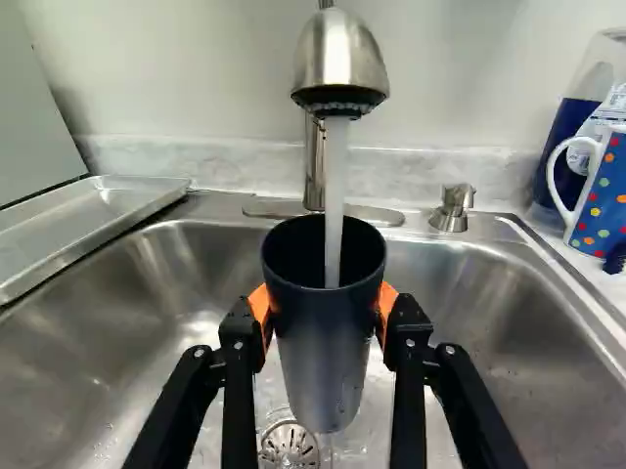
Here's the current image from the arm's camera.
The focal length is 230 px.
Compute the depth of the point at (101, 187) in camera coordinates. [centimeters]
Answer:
46.8
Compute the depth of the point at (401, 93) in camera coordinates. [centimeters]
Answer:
36.6
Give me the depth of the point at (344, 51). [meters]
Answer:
0.098
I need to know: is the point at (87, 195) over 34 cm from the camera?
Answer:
yep
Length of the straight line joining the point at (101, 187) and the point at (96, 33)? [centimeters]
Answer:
26.9
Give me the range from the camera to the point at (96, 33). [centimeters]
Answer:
38.2
